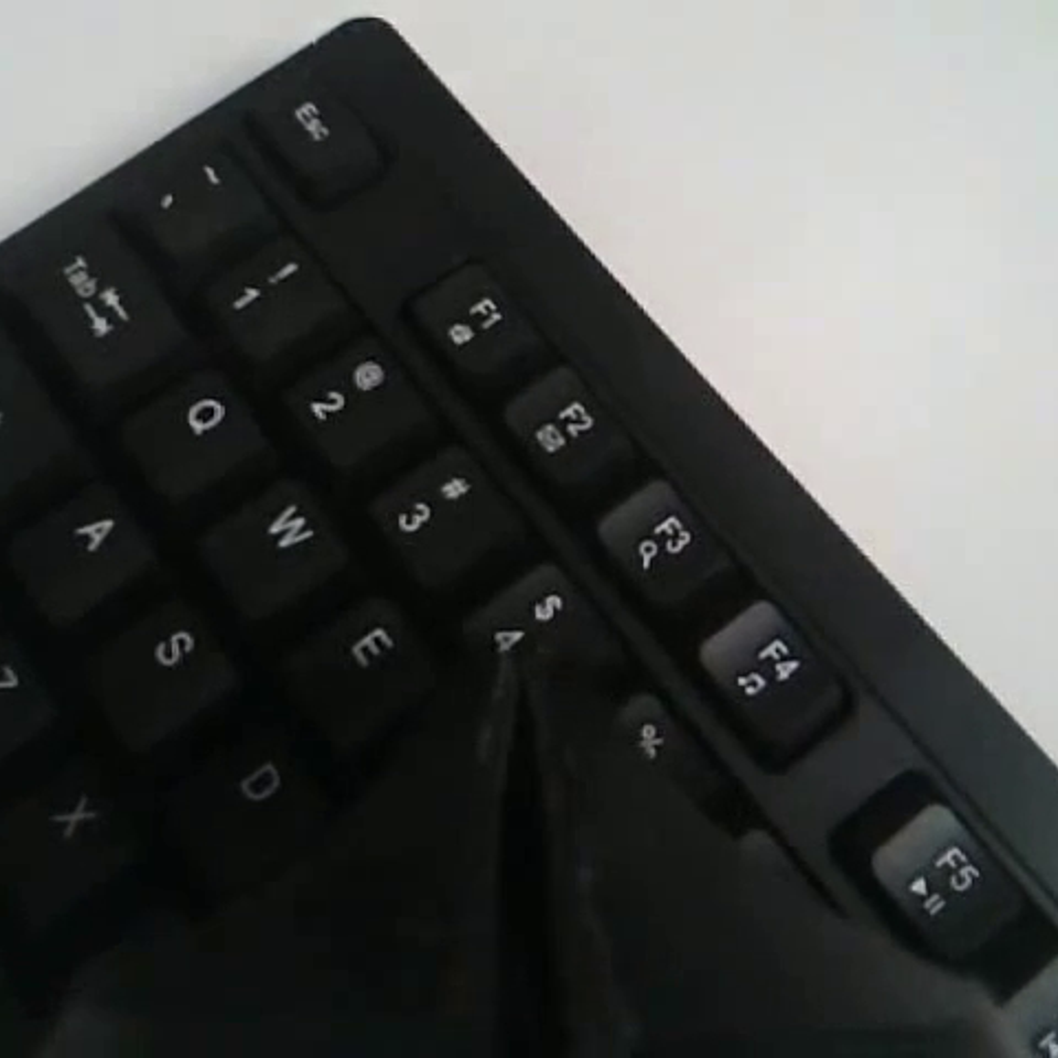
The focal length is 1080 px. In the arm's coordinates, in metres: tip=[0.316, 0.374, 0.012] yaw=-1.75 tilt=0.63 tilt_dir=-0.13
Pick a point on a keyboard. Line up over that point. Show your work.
Keyboard: pixel (298, 419)
Spot straight below the gripper: (519, 788)
Gap right in the image: about -0.029 m
Gap up in the image: about 0.046 m
Image right, in the arm's axes = (cos(yaw), sin(yaw)) = (cos(-1.75), sin(-1.75)) = (-0.178, -0.984)
Image up, in the arm's axes = (-sin(yaw), cos(yaw)) = (0.984, -0.178)
Move = gap right * image right + gap up * image up = -0.029 * (-0.178, -0.984) + 0.046 * (0.984, -0.178) = (0.050, 0.020) m
Target = tip + move = (0.316, 0.374) + (0.050, 0.020) = (0.366, 0.394) m
Distance to move = sqrt(0.050^2 + 0.020^2) = 0.054 m
Lined up before moving (within 0.02 m)? 0.054 >= 0.02, so no
